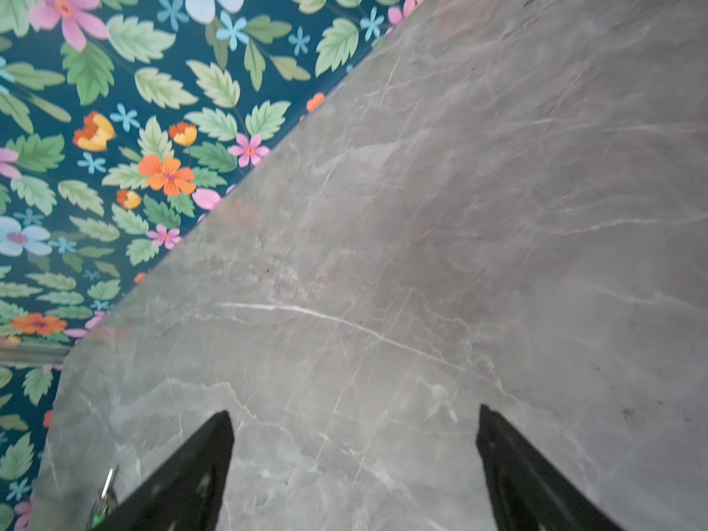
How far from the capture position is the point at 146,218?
1.743 ft

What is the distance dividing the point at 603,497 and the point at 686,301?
0.363ft

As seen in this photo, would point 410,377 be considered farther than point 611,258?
Yes

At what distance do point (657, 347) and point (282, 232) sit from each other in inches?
13.82

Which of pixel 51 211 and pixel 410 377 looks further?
pixel 51 211

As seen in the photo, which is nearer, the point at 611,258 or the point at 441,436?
the point at 611,258

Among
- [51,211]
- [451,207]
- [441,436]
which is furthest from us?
[51,211]

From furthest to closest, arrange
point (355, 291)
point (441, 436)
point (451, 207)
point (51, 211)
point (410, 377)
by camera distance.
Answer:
point (51, 211)
point (355, 291)
point (451, 207)
point (410, 377)
point (441, 436)

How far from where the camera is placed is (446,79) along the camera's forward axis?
30.9 centimetres

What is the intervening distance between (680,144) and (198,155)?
54.6cm

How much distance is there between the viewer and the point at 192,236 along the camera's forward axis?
0.53m

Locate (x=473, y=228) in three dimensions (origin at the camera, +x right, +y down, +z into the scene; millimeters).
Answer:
(98, -29, 246)

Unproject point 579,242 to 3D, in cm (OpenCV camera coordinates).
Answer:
(15.3, -1.5, 20.2)

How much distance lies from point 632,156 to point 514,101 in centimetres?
10.1

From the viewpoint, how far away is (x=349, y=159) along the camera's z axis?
1.167 ft

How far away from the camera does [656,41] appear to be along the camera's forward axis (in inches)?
8.24

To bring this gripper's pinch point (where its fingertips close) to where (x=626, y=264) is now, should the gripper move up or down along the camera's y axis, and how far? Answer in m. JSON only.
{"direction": "up", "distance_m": 0.048}

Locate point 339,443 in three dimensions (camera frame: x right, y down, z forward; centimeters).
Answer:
(-1.2, 14.1, 25.8)

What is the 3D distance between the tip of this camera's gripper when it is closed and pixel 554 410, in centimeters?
15.6

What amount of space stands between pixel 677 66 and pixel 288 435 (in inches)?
16.02

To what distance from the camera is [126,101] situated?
39.3 cm

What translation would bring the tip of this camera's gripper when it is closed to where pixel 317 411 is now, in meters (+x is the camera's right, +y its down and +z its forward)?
(-0.033, 0.079, 0.184)

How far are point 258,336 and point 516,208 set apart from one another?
11.55 inches

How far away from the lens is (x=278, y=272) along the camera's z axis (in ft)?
1.20

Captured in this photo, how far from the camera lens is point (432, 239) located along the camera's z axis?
26.4cm

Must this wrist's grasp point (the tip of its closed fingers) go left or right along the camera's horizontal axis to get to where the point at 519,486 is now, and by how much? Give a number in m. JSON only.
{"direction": "right", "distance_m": 0.038}

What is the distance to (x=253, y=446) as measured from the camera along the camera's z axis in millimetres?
310
